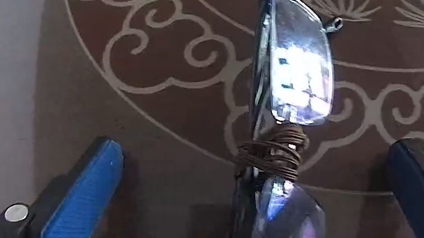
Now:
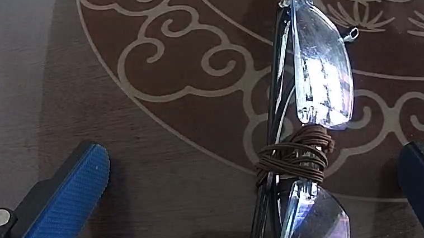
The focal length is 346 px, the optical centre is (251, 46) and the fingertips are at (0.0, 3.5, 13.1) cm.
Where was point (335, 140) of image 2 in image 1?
[310, 137]
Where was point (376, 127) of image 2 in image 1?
[357, 119]
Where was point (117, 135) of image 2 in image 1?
[102, 126]
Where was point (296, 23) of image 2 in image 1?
[275, 16]
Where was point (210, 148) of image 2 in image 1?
[191, 139]
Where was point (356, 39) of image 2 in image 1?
[339, 30]
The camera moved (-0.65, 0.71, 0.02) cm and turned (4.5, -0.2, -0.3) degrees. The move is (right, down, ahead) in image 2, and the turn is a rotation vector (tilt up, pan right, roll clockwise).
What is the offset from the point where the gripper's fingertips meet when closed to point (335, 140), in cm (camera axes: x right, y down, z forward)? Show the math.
Match in image 1: (310, 137)
Lens distortion: too large to triangulate
Depth by eye ~ 11.7 cm
Right of the camera ~ 3.0 cm
Down from the camera ~ 3.3 cm
Offset = (right, down, depth) - fingertips = (3.0, 3.3, 11.7) - (0.0, 3.5, 13.1) = (3.0, -0.2, -1.4) cm
Between the fingers? maybe
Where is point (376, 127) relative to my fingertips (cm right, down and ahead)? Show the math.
Match in image 1: (357, 119)
Lens distortion: significant, but it mostly cancels in the depth
With the camera's turn undone = (357, 119) rotated by (-4.5, 0.2, 0.3) degrees = (360, 149)
Parallax in y = 149 - 127 = 22 px
Pixels from centre = 149 - 46 = 103 px
Depth = (focal length * move down - pixels from centre * move ahead) / parallax = (346 * 0.71 - 103 * 0.02) / 22 = (245.66 - 2.06) / 22 = 243.6 / 22 = 11.1 cm
Right of the camera ~ 4.3 cm
Down from the camera ~ 2.8 cm
Offset = (right, down, depth) - fingertips = (4.3, 2.8, 11.1) - (0.0, 3.5, 13.1) = (4.3, -0.7, -2.0) cm
Between the fingers? maybe
